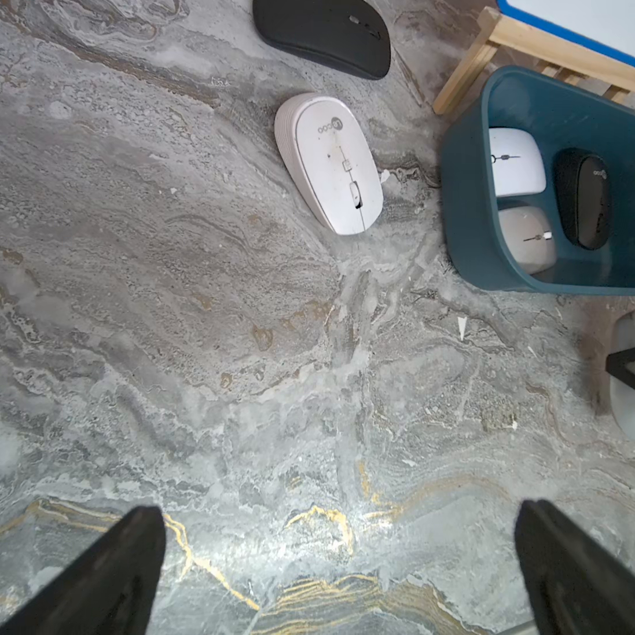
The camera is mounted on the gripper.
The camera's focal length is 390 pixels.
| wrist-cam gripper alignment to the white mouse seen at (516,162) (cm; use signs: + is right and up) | (+14.9, +3.2) |
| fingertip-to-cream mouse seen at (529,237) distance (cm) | 29.8 |
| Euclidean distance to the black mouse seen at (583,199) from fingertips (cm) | 38.5 |
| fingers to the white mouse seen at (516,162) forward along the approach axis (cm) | 28.0 |
